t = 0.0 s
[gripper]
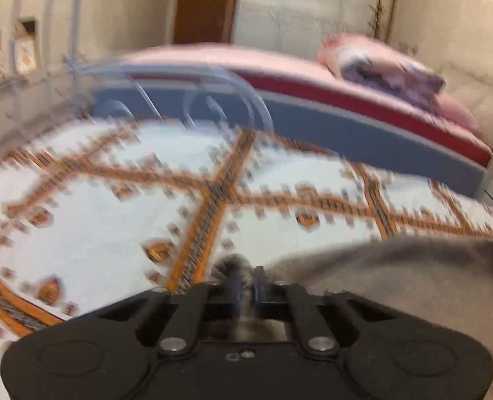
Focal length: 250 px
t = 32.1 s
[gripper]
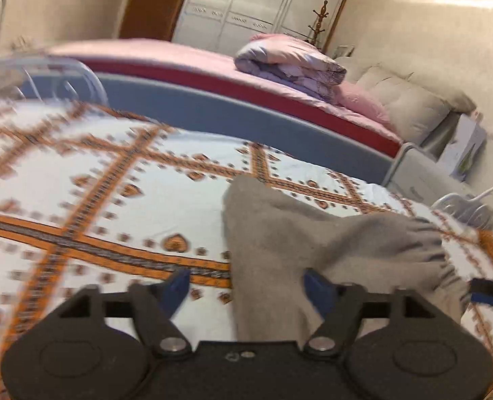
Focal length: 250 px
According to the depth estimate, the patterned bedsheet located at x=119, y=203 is 23.9 cm from the camera.
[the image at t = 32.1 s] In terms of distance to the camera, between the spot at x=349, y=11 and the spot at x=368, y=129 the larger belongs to the spot at x=349, y=11.
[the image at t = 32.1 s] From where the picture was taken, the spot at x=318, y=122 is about 103.2 cm away.
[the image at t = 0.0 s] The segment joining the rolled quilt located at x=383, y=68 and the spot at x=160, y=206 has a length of 110.3 cm.
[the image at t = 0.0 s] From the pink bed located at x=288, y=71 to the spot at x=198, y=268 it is 86.8 cm.
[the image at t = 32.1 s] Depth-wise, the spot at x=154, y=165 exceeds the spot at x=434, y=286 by 11.6 cm.
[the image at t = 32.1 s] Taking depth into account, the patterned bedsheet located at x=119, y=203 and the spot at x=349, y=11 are 380.0 cm apart.
